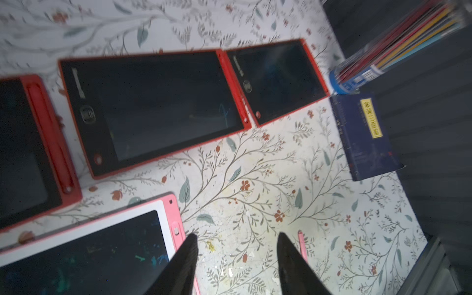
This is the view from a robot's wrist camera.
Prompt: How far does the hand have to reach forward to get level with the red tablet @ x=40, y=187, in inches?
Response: I'd say 2.6 in.

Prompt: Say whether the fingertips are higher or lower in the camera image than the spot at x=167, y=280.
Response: The fingertips are higher in the camera image.

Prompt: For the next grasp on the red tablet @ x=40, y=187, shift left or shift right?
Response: That's left.

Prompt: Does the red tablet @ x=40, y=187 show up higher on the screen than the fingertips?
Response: Yes.

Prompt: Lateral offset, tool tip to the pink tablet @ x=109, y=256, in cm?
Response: It's 13.5 cm left.

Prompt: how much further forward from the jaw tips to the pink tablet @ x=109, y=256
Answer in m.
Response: The pink tablet @ x=109, y=256 is 0.045 m ahead.

